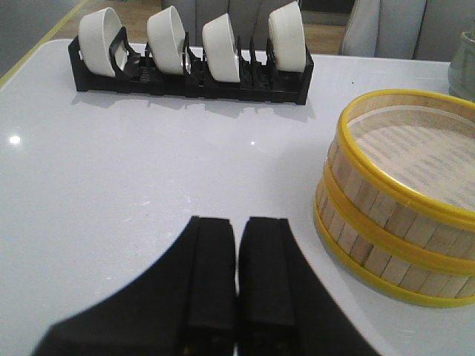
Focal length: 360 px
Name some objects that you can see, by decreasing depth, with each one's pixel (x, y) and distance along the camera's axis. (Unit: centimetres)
1. black dish rack: [259, 81], 67.4 cm
2. white cup: [286, 27], 60.7 cm
3. white cup: [165, 33], 60.4 cm
4. white cup: [218, 38], 59.9 cm
5. white cup: [97, 30], 59.1 cm
6. round wooden basket: [395, 199], 31.6 cm

